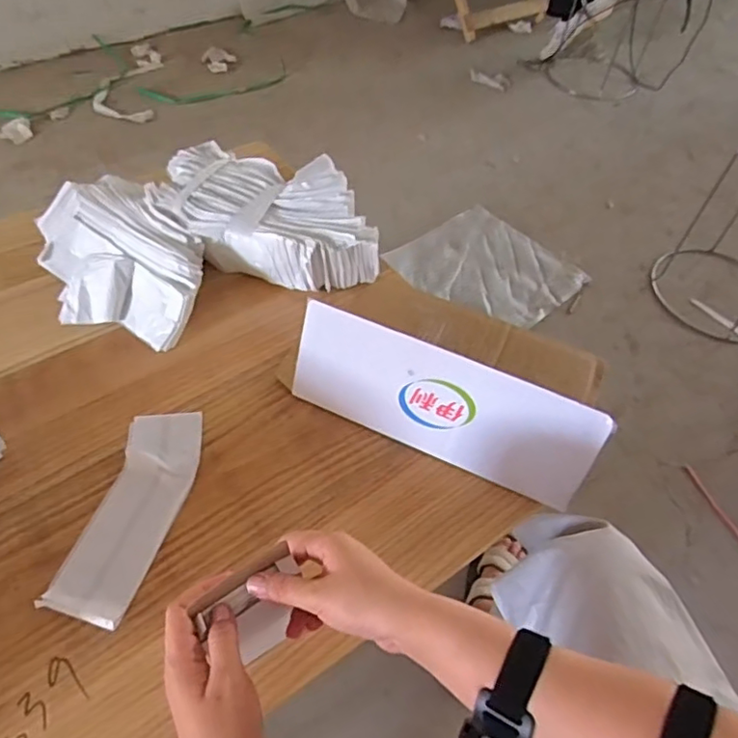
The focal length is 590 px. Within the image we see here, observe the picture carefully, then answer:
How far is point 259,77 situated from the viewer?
2121 mm

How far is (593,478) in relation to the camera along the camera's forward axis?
119.7cm

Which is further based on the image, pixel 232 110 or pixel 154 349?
pixel 232 110

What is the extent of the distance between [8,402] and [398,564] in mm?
469

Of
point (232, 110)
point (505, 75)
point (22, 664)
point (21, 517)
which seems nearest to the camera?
point (22, 664)

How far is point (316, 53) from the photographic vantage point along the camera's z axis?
7.427 feet

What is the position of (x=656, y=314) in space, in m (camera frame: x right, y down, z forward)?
(0.737, -0.141, 1.510)

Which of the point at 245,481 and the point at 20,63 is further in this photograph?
the point at 20,63

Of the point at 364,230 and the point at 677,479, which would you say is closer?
the point at 364,230

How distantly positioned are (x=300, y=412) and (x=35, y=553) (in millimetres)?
300

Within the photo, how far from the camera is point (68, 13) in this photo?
6.871 feet

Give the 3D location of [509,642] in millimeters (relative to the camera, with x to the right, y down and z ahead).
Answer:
(88, 171, 370)

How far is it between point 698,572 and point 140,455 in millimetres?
993

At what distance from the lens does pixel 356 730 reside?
92.2cm

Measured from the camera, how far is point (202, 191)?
2.633ft

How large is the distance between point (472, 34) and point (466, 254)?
4.593 ft

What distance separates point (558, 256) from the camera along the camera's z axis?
5.426ft

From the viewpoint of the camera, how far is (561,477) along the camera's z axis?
59.7 centimetres

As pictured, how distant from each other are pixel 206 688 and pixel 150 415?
14.20 inches

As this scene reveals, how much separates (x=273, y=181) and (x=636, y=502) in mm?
912

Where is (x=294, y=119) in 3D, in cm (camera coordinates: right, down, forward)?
(-25.1, -84.6, 198.0)

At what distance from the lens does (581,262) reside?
5.344ft

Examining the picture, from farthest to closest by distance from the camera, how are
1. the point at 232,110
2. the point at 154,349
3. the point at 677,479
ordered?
the point at 232,110 → the point at 677,479 → the point at 154,349
